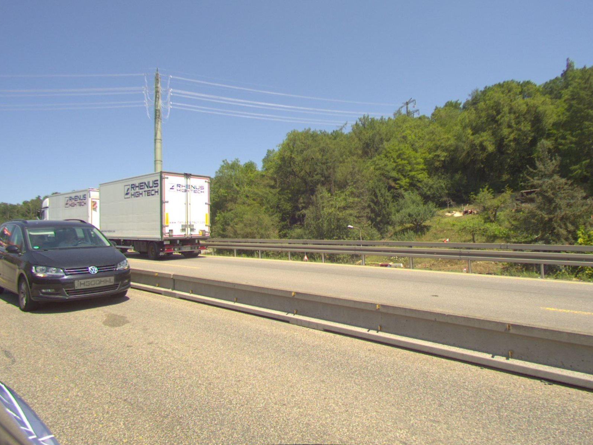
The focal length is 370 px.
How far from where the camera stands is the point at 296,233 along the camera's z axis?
61492mm

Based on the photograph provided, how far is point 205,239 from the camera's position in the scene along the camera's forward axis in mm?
17206

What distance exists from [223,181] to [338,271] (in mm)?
8307

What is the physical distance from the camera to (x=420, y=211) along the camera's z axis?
5772 centimetres

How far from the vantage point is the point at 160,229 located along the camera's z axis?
17.0m

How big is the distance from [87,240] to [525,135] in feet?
242

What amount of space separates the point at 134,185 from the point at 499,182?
62.7 meters

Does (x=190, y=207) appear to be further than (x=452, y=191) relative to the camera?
No

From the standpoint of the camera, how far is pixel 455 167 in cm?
7060

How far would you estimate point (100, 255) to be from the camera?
829 centimetres

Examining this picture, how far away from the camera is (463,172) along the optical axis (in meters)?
68.6

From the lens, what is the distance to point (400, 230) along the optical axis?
2507 inches

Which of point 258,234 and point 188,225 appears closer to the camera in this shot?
point 188,225

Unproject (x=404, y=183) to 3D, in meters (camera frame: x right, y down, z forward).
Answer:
(20.75, -7.18, 69.91)

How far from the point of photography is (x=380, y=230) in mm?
61391

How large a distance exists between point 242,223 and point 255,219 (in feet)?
30.2

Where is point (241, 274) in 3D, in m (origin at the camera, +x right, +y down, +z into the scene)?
(-1.74, 1.62, 11.97)

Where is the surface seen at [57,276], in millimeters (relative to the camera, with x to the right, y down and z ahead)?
(-4732, 1031, 7509)

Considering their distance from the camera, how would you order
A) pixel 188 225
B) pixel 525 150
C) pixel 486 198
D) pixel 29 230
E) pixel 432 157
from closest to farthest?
1. pixel 29 230
2. pixel 188 225
3. pixel 486 198
4. pixel 525 150
5. pixel 432 157

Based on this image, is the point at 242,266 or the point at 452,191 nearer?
the point at 242,266

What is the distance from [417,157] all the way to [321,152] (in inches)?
746

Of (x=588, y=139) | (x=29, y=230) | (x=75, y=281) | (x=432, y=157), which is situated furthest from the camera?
(x=432, y=157)

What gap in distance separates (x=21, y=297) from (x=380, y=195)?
5763 centimetres
